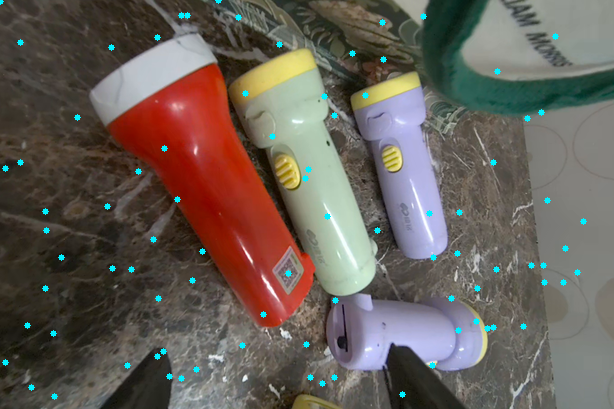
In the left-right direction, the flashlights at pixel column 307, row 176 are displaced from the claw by 1.5 cm right.
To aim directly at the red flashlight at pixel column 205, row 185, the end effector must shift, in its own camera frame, up.
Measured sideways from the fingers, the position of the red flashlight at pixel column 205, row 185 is 2.8 cm left.
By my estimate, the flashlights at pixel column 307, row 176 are 14.8 cm from the camera.
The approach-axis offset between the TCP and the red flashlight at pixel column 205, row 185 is 4.4 cm.
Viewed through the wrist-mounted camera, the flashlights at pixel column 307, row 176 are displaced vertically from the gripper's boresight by 2.8 cm up.
